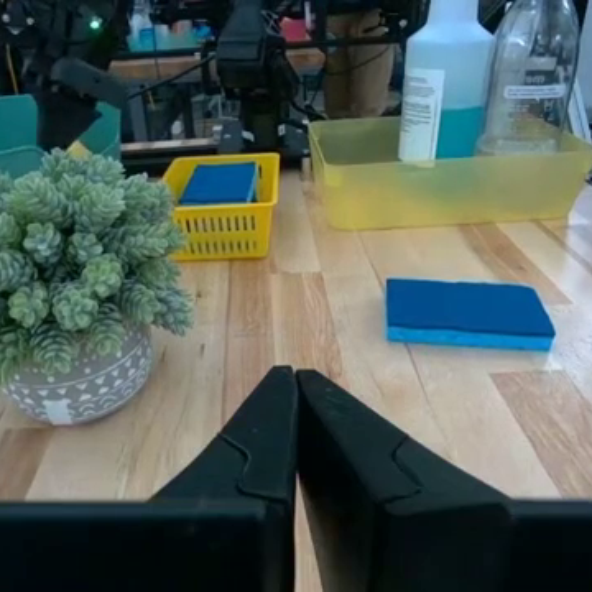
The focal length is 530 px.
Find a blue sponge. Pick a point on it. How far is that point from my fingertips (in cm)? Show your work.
Where the fingertips would meet: at (299, 394), depth ≈ 11.0 cm
Blue sponge: at (446, 313), depth ≈ 36.3 cm
Ahead = object depth - fingertip depth = 36.3 - 11.0 = 25.3 cm
Right of the fingertips ≈ 12.4 cm
Down from the fingertips ≈ -1.1 cm
Distance = √(ahead² + right² + down²) = √(25.3² + 12.4² + (-1.1)²) = 28.2 cm
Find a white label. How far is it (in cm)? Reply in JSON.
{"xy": [423, 81], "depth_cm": 54.1}
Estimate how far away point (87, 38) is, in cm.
44.9
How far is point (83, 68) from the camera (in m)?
0.413
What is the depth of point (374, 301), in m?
0.408
